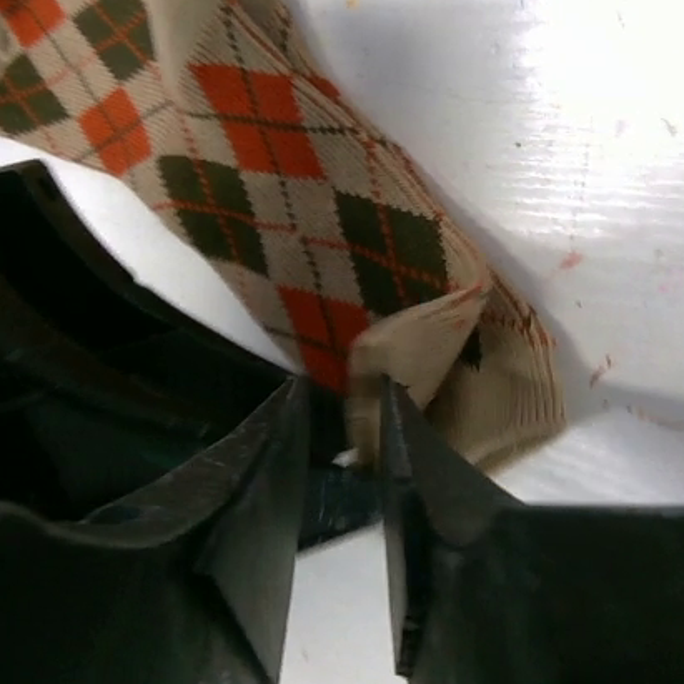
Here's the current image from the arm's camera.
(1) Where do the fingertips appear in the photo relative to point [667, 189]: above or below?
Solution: below
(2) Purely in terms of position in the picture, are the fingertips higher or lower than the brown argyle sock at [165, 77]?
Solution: lower
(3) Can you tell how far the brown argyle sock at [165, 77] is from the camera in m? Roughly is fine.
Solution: 0.21m
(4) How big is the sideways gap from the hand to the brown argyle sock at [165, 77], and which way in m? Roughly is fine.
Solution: 0.06m to the left
